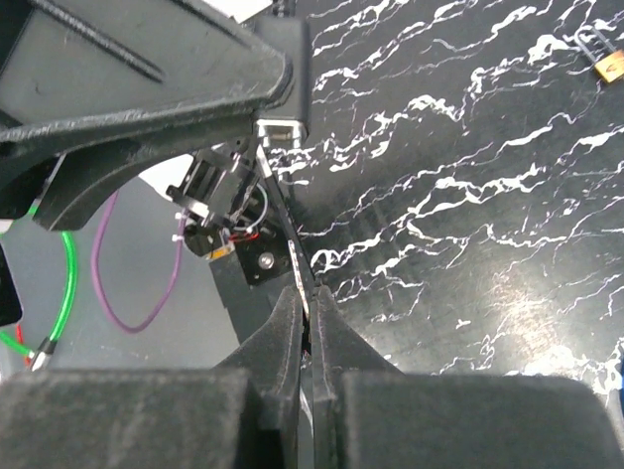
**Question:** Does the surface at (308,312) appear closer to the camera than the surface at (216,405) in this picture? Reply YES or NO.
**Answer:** NO

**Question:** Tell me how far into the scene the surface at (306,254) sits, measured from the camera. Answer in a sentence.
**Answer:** I'd say 53.2 cm.

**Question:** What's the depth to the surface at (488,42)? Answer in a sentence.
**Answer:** The camera is 51.5 cm from the surface at (488,42).

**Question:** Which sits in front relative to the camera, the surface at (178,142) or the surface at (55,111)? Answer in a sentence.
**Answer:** It's the surface at (55,111).

